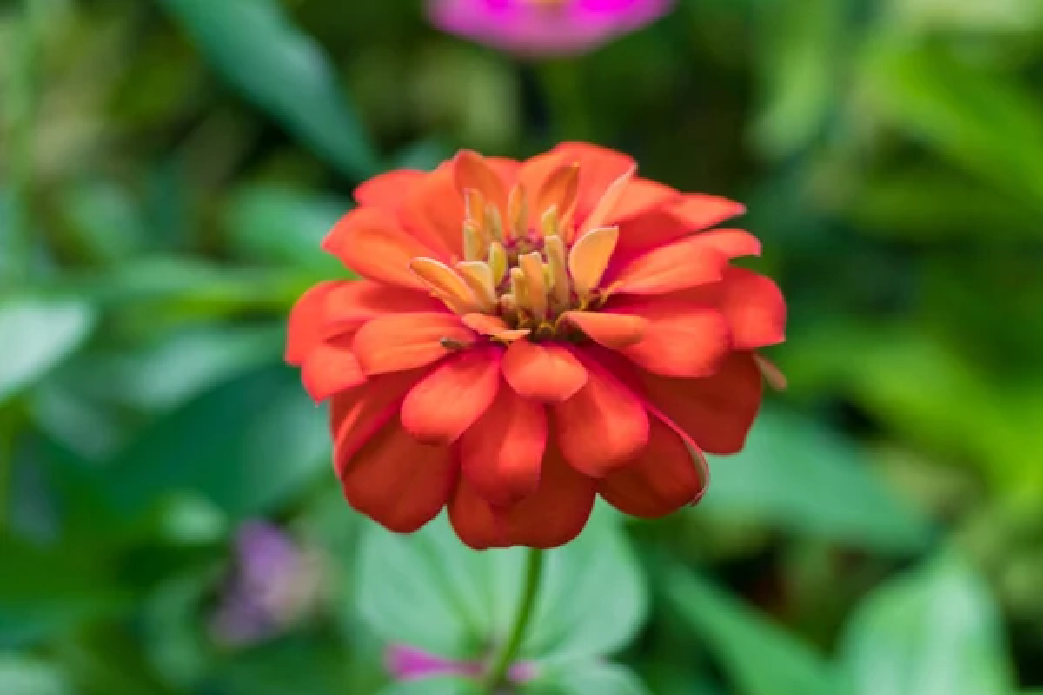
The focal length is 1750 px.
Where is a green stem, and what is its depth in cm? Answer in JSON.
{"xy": [518, 626], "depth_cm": 22.7}
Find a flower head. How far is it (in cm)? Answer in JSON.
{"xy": [534, 344], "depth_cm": 19.6}
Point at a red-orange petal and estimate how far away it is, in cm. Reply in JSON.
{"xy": [529, 513], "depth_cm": 19.3}
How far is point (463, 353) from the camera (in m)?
0.20
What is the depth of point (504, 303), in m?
0.21
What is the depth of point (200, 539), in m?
0.32
